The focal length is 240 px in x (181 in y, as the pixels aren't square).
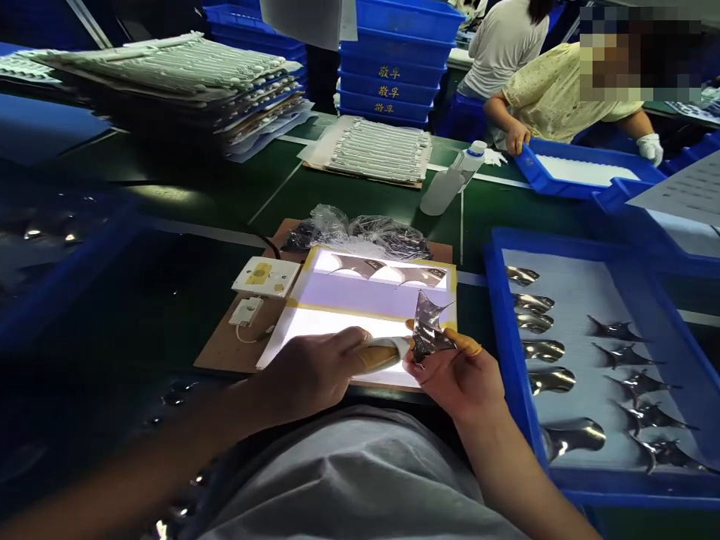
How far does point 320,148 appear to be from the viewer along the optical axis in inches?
30.06

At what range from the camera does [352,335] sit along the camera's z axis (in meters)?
0.25

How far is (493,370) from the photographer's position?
25.8 cm

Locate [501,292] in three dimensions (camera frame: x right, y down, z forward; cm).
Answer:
(26.5, 5.6, 42.3)

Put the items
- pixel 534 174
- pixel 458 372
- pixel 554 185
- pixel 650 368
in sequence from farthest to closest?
pixel 534 174
pixel 554 185
pixel 650 368
pixel 458 372

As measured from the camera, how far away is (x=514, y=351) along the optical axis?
36.1cm

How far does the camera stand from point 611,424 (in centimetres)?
36.3

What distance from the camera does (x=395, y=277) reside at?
0.45m

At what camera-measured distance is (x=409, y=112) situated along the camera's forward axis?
3.030 feet

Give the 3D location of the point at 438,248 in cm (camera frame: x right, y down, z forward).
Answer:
(18.1, -6.5, 53.3)

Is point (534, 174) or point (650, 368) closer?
point (650, 368)

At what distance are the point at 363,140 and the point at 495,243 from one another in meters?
0.67

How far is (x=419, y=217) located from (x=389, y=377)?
540 millimetres

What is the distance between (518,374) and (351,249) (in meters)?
0.38

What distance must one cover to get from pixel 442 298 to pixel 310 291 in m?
0.24

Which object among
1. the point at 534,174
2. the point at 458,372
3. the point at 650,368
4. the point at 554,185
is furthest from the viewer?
the point at 534,174

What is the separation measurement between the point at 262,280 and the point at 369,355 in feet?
0.90

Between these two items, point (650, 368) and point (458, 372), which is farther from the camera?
point (650, 368)

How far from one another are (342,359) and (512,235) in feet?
1.61

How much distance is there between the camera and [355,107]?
930mm

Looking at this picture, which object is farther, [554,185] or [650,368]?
[554,185]

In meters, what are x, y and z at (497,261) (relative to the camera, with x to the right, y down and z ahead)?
(0.283, -0.023, 0.466)

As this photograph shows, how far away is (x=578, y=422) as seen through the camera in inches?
14.15
